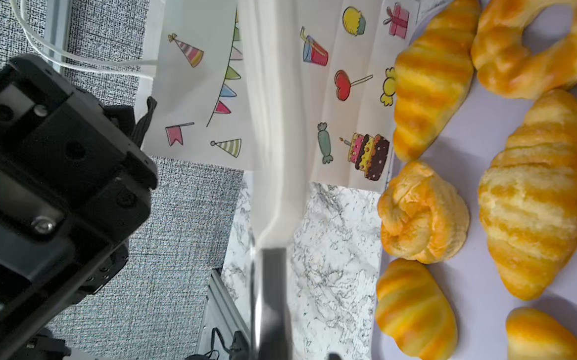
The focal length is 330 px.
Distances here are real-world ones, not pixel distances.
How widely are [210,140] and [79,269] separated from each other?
0.182m

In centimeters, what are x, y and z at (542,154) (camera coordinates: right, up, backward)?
(17.4, 1.7, -22.8)

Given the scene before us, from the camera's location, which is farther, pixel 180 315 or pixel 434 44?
pixel 180 315

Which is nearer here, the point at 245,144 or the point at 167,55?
the point at 167,55

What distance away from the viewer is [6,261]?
105 millimetres

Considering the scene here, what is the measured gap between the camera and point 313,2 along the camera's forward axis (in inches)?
12.37

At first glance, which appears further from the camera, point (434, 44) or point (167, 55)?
point (434, 44)

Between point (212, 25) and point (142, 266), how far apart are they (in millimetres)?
668

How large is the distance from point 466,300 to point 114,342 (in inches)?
32.26

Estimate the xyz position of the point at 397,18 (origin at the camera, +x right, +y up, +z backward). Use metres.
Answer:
(0.121, 0.170, -0.374)

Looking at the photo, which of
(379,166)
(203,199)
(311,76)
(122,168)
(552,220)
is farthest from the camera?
(203,199)

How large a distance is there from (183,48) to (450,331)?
31.9cm

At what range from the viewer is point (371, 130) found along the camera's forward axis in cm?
37.9

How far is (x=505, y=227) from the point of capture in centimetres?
24.0

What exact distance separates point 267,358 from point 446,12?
340mm

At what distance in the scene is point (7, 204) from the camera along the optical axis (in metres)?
0.107

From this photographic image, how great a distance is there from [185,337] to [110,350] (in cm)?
18.0

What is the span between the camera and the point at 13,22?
0.569 m

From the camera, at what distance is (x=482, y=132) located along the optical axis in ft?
0.993

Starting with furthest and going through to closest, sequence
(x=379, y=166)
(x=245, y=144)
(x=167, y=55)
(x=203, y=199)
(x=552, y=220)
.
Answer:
1. (x=203, y=199)
2. (x=379, y=166)
3. (x=245, y=144)
4. (x=167, y=55)
5. (x=552, y=220)

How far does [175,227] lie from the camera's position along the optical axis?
803 mm

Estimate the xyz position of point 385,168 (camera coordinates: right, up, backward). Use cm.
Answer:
(11.4, 1.3, -39.4)

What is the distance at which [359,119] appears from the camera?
1.215 ft
